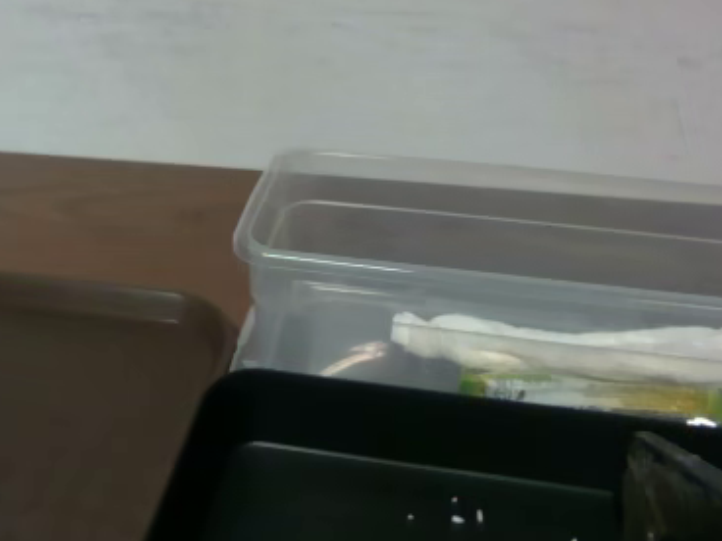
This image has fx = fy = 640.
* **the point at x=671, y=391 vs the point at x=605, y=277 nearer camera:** The point at x=671, y=391
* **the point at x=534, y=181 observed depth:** 39.5 cm
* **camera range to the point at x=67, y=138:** 60.7 cm
